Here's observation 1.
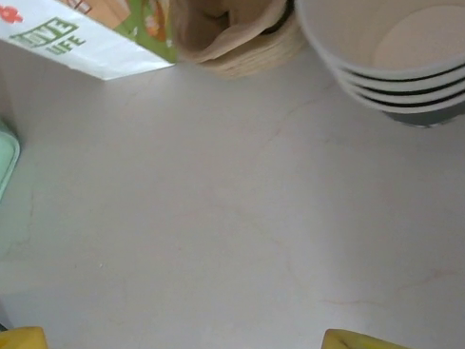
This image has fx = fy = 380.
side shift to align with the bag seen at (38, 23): 4.8 inches to the left
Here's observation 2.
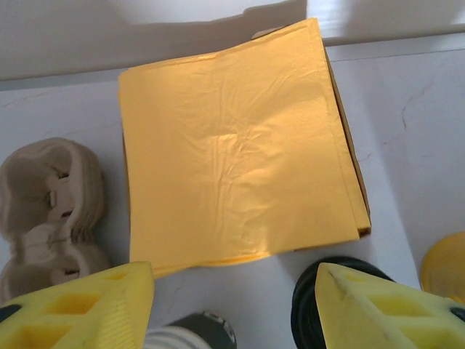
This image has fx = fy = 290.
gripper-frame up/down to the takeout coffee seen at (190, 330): 4.7 inches down
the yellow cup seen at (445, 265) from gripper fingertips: 8.9 inches
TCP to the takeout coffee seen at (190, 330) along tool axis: 2.4 inches
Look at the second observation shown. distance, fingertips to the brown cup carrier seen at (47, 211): 12.2 inches
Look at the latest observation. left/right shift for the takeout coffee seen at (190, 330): 1.2 inches to the left
